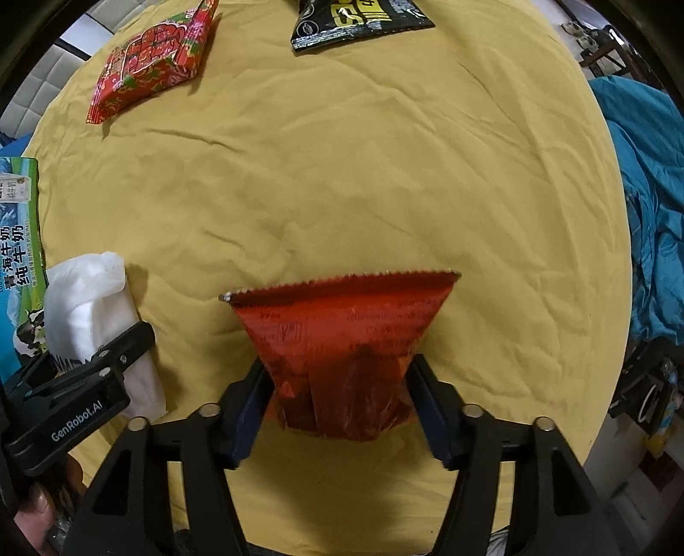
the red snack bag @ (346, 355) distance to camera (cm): 7.8
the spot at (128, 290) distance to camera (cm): 12.7
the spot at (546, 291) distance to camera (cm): 10.4
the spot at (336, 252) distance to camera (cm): 11.7
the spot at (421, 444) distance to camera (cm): 13.0
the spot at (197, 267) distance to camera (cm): 12.8
